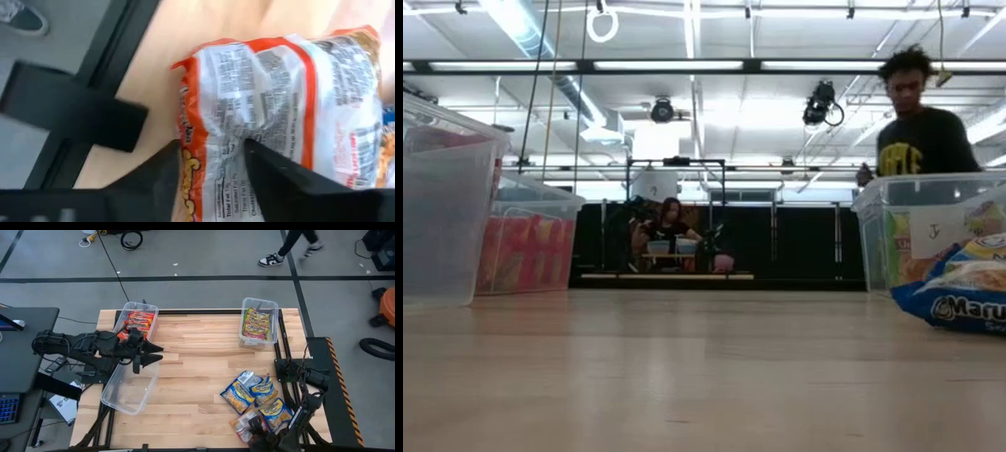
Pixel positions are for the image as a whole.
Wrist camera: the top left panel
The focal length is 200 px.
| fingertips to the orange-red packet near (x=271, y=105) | 0.039 m |
